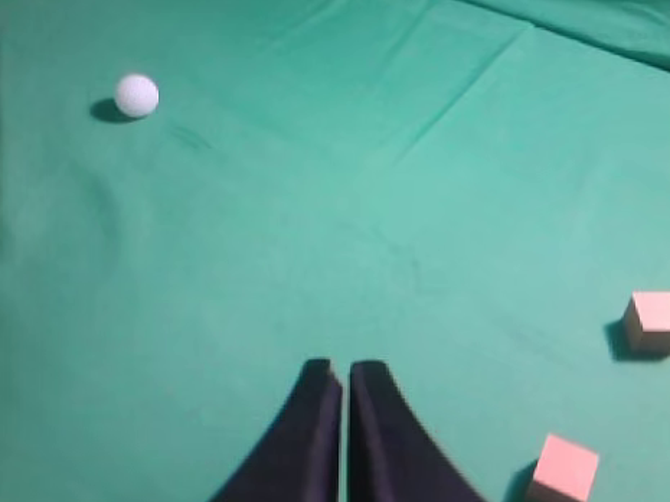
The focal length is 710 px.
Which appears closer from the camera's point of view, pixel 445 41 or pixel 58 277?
pixel 58 277

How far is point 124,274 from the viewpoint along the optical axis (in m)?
0.569

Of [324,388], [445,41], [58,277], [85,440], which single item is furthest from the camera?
[445,41]

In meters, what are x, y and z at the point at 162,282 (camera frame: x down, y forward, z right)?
(0.024, 0.563, -0.136)

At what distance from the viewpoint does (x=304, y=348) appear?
518mm

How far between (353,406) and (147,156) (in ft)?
1.960

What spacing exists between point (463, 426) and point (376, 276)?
0.136m

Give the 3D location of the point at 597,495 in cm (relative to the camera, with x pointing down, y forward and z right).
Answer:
(14.7, 44.1, 15.9)

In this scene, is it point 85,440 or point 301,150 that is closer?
point 85,440

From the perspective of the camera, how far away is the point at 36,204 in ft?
2.045

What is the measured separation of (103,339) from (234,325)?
0.095 metres

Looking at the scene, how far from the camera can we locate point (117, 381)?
0.507m

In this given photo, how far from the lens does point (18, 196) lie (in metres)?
0.630

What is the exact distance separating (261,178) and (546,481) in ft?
1.146

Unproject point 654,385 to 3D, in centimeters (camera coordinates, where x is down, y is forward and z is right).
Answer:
(9.0, 48.5, 21.6)

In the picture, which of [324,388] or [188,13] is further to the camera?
[188,13]

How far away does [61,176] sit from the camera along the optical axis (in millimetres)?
646

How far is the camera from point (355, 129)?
675 mm

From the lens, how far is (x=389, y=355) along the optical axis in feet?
1.674

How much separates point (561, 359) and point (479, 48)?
1.279ft

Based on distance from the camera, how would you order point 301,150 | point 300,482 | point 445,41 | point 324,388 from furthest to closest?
point 445,41 → point 301,150 → point 324,388 → point 300,482

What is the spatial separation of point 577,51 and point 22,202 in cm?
57.2

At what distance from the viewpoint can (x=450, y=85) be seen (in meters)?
0.713
